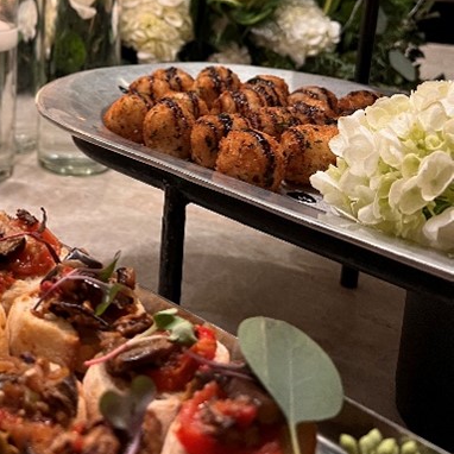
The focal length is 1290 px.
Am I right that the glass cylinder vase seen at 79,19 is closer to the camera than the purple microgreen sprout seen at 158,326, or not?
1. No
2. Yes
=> 1.
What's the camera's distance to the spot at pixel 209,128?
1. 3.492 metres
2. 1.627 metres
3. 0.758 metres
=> 3.
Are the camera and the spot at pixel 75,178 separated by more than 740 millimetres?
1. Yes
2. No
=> 1.
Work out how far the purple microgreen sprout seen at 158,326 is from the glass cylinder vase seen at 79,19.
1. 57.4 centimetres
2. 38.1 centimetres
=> 1.
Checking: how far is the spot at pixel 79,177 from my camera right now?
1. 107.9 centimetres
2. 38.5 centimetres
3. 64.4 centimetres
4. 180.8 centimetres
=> 1.
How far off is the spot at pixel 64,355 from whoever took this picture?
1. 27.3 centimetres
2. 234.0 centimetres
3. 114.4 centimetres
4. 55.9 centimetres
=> 4.
